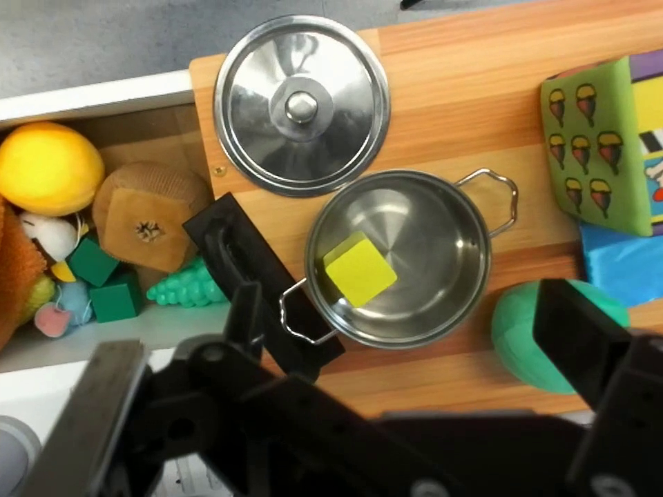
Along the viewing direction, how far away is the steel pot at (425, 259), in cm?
31.9 cm.
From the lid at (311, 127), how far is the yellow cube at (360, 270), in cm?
8.9 cm.
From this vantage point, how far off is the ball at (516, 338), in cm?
29.5 cm.
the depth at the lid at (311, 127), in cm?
29.9 cm.
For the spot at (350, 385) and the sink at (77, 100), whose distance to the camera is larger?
The spot at (350, 385).
